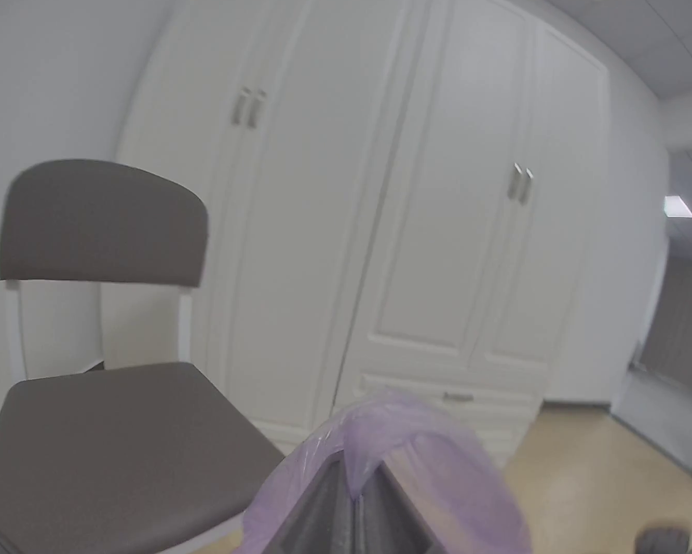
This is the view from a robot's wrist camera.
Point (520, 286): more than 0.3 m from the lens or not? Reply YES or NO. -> YES.
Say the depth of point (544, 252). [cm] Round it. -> 75 cm.
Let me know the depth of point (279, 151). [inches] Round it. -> 26 in.
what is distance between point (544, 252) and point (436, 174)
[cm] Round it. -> 44 cm.
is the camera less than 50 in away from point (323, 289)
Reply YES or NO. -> YES.
